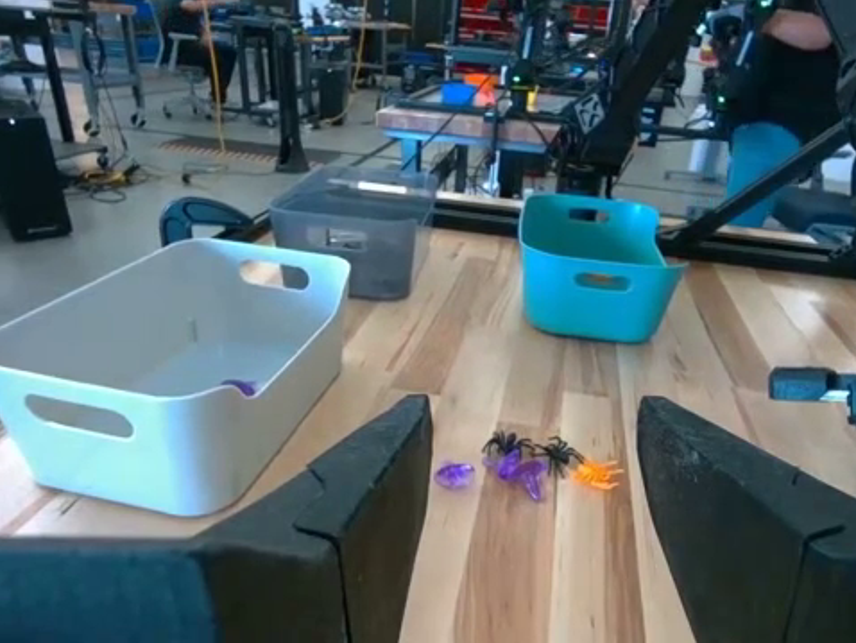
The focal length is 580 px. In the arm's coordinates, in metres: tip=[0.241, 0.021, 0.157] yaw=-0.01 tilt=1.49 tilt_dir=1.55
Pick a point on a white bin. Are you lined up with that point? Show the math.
White bin: pixel (111, 411)
Spot straight below the gripper: below the image
Gap right in the image ≈ -0.191 m
Gap up in the image ≈ 0.150 m
Image right, in the arm's axes = (cos(yaw), sin(yaw)) = (cos(-0.01), sin(-0.01)) = (1.000, -0.010)
Image up, in the arm's axes = (-sin(yaw), cos(yaw)) = (0.010, 1.000)
Move = gap right * image right + gap up * image up = -0.191 * (1.000, -0.010) + 0.150 * (0.010, 1.000) = (-0.190, 0.152) m
New position = tip + move = (0.241, 0.021) + (-0.190, 0.152) = (0.051, 0.173) m
Distance to move = sqrt((-0.190)^2 + 0.152^2) = 0.243 m
Lined up (within 0.02 m)? 0.243 >= 0.02, so no
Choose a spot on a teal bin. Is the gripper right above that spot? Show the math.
Teal bin: pixel (600, 278)
Spot straight below the gripper: below the image
Gap right in the image ≈ 0.094 m
Gap up in the image ≈ 0.386 m
Image right, in the arm's axes = (cos(yaw), sin(yaw)) = (cos(-0.01), sin(-0.01)) = (1.000, -0.010)
Image up, in the arm's axes = (-sin(yaw), cos(yaw)) = (0.010, 1.000)
Move = gap right * image right + gap up * image up = 0.094 * (1.000, -0.010) + 0.386 * (0.010, 1.000) = (0.098, 0.385) m
New position = tip + move = (0.241, 0.021) + (0.098, 0.385) = (0.339, 0.406) m
Distance to move = sqrt(0.098^2 + 0.385^2) = 0.397 m
Lined up (within 0.02 m)? 0.397 >= 0.02, so no
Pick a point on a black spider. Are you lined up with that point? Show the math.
Black spider: pixel (557, 452)
Spot straight below the gripper: below the image
Gap right in the image ≈ 0.045 m
Gap up in the image ≈ 0.212 m
Image right, in the arm's axes = (cos(yaw), sin(yaw)) = (cos(-0.01), sin(-0.01)) = (1.000, -0.010)
Image up, in the arm's axes = (-sin(yaw), cos(yaw)) = (0.010, 1.000)
Move = gap right * image right + gap up * image up = 0.045 * (1.000, -0.010) + 0.212 * (0.010, 1.000) = (0.047, 0.212) m
New position = tip + move = (0.241, 0.021) + (0.047, 0.212) = (0.288, 0.233) m
Distance to move = sqrt(0.047^2 + 0.212^2) = 0.217 m
Lined up (within 0.02 m)? 0.217 >= 0.02, so no
